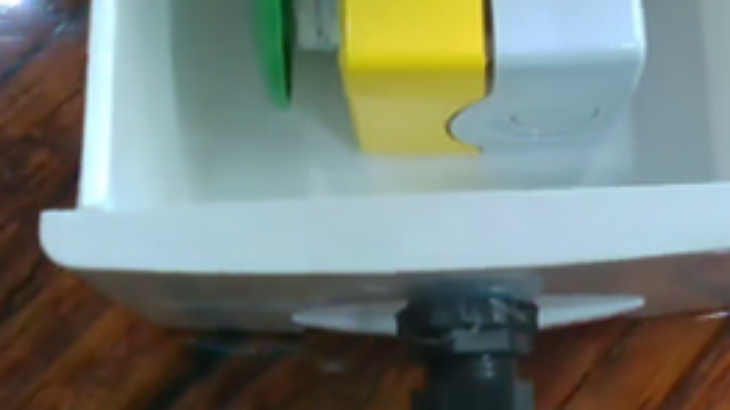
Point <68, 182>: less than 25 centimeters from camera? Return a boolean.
false
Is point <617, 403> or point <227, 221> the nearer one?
point <227, 221>
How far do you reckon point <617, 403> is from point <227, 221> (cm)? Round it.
15
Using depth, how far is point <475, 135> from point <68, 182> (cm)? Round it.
12
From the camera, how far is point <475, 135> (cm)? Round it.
30
